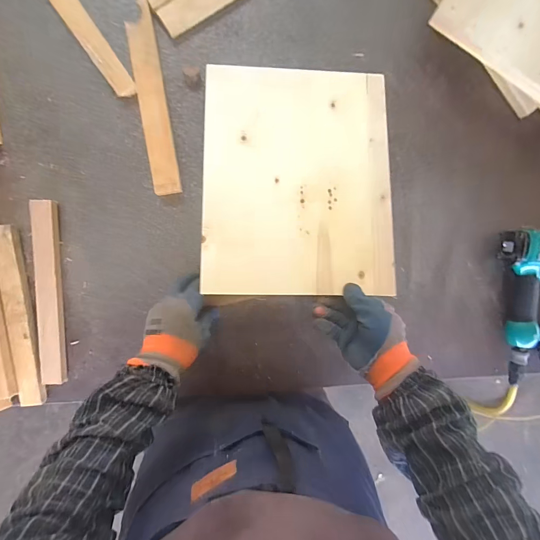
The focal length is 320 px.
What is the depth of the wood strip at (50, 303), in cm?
50.2
